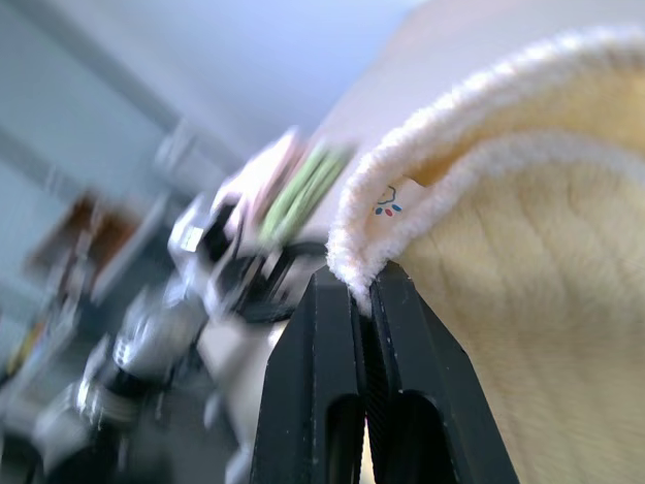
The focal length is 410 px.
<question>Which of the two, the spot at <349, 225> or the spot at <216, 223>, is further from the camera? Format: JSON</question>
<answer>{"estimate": "spot at <216, 223>"}</answer>
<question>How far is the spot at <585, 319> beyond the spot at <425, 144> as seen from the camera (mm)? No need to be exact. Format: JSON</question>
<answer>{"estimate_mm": 22}</answer>
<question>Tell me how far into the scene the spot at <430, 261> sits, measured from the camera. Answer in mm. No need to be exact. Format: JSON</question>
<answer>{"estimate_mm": 100}</answer>
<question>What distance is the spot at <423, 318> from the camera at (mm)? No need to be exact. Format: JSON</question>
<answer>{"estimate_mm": 69}</answer>
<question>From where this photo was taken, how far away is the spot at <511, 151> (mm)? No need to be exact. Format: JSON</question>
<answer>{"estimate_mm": 94}</answer>
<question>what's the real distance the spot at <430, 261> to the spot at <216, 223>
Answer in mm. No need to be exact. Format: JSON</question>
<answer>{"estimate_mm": 256}</answer>
